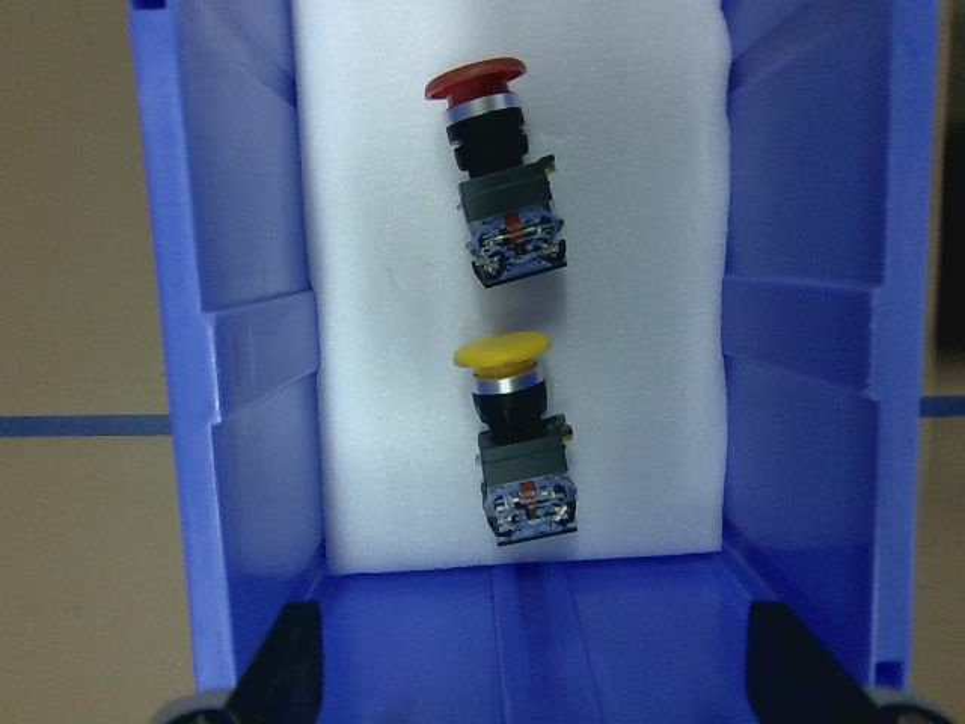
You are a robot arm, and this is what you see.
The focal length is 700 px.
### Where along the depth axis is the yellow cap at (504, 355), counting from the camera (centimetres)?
Its depth is about 26.1 centimetres.

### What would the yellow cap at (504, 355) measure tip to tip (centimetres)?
Looks like 3.6 centimetres.

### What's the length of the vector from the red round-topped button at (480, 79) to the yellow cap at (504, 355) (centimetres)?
Just about 9.9 centimetres.

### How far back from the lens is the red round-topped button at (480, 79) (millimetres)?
248 millimetres or so.

